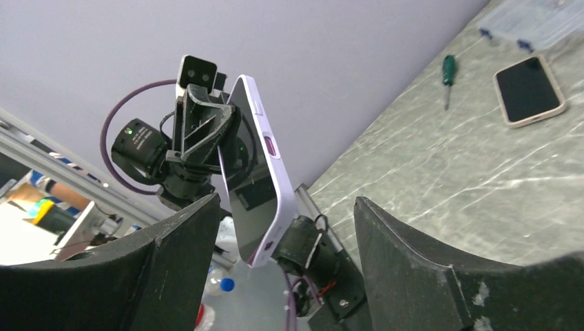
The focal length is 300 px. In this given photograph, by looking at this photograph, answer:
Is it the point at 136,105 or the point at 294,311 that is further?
the point at 136,105

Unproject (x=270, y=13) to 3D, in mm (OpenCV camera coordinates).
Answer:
(-59, -325, 644)

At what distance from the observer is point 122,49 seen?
2.006 ft

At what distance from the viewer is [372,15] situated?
2.294 feet

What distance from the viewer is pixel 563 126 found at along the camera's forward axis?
426 mm

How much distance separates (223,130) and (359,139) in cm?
55.5

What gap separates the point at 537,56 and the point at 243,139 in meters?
0.574

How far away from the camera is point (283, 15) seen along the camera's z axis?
2.136 feet

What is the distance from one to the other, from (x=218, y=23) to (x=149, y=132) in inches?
13.98

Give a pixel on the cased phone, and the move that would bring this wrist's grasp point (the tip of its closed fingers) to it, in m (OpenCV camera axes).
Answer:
(258, 173), offset (-0.020, -0.012, 0.049)

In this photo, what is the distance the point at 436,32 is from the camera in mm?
756

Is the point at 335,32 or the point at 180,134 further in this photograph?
the point at 335,32

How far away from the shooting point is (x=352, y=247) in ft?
1.847

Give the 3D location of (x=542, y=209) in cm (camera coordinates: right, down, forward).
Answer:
(31.6, 5.8, 38.0)

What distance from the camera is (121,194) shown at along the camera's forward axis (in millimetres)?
693

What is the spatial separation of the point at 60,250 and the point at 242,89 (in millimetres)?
785

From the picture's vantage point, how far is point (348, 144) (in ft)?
2.639

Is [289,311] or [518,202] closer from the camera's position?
[518,202]
